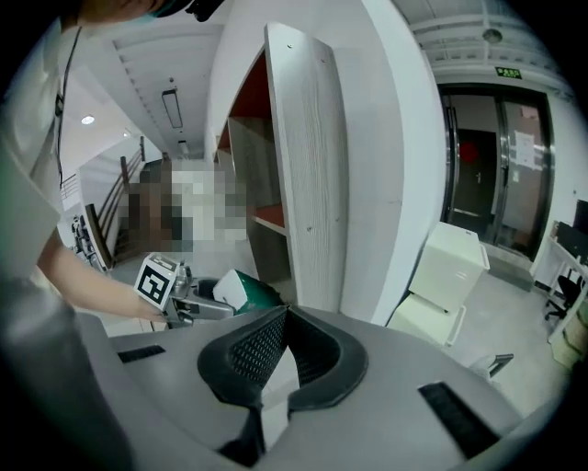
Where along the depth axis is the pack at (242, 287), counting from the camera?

approx. 23.3 cm

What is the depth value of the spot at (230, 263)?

approx. 66.2 cm

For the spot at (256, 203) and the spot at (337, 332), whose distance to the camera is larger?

the spot at (256, 203)

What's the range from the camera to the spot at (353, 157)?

approx. 20.6 cm

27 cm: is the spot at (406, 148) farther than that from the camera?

no

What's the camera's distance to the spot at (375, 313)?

approx. 26.4 cm

